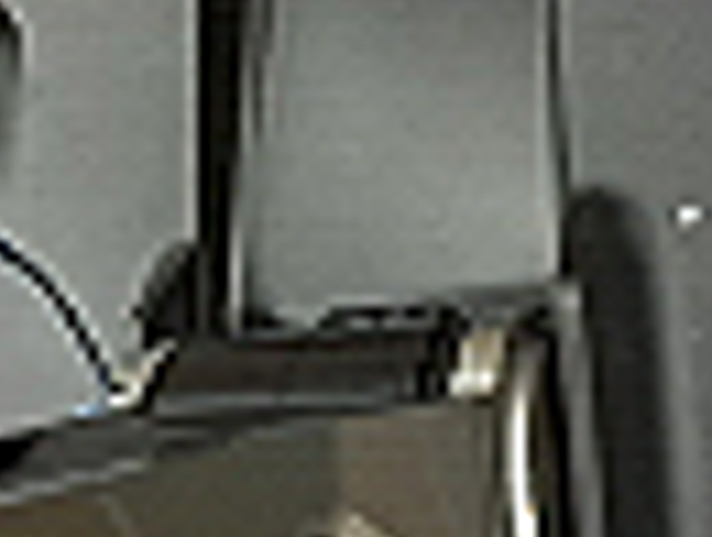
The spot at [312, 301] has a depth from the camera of 20.2 in.
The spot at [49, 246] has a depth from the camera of 22.1 in.
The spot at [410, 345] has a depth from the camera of 14.1 in.
